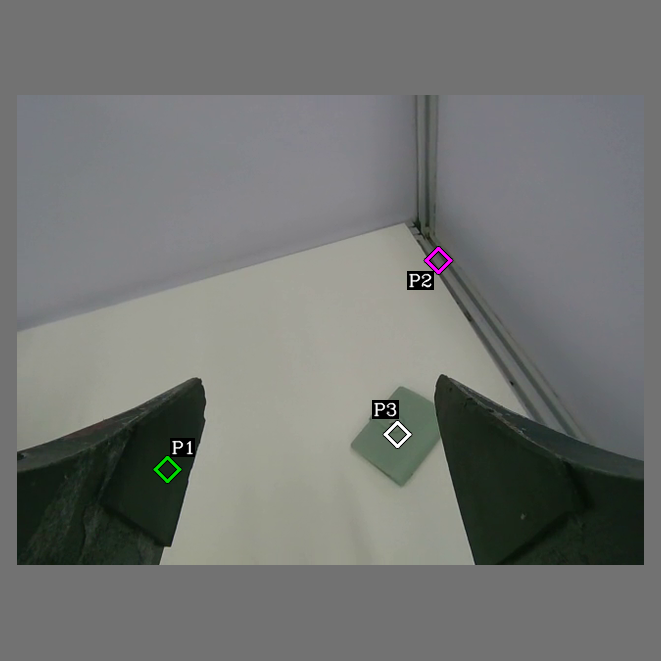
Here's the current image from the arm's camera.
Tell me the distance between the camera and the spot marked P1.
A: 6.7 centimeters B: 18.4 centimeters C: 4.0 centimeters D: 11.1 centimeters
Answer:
D
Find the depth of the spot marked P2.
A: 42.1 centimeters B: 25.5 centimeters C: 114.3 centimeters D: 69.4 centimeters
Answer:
D
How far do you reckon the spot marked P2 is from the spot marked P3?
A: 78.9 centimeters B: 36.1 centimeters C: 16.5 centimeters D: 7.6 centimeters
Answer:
B
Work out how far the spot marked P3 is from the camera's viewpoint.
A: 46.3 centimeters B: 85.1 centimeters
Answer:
A
